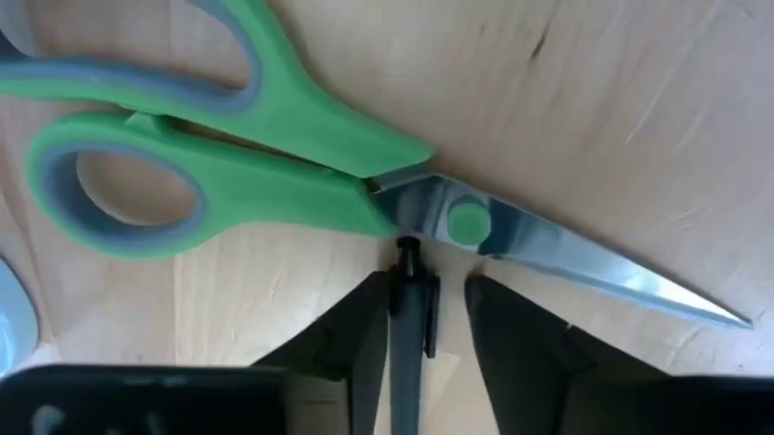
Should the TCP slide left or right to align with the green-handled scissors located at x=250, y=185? left
